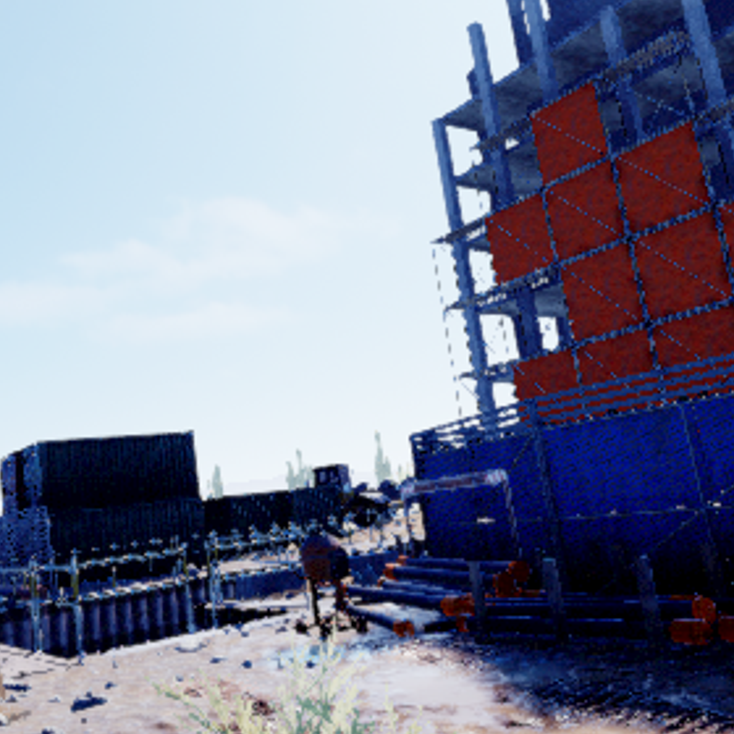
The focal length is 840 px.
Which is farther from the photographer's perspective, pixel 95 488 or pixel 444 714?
pixel 95 488

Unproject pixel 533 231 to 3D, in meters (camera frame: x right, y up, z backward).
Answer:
(8.09, 6.91, -43.37)

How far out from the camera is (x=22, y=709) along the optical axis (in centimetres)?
844

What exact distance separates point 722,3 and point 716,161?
7687 millimetres

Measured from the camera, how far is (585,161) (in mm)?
40962

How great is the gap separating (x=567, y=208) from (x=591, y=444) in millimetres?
33050

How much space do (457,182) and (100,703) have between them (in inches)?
1796

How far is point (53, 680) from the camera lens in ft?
33.4

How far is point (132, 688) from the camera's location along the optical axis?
9.16 m

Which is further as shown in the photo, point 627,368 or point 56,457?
point 627,368

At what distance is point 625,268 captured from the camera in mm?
39470

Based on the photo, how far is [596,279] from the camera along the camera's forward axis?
133 feet

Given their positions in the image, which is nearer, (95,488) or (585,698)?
(585,698)

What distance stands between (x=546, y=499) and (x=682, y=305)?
28917 millimetres

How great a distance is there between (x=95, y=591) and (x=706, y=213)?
92.9 ft

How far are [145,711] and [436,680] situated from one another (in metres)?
2.73

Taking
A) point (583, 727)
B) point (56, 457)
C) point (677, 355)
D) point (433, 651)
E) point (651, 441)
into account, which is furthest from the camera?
point (677, 355)

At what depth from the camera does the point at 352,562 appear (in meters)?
18.9

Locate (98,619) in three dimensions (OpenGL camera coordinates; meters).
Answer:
(-7.95, -7.34, -23.96)

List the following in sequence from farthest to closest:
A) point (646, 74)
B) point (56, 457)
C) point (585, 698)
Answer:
point (646, 74)
point (56, 457)
point (585, 698)

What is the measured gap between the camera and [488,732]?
6746 millimetres

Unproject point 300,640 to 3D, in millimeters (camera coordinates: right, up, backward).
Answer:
(-950, -3590, -11163)

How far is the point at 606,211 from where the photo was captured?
4016 cm
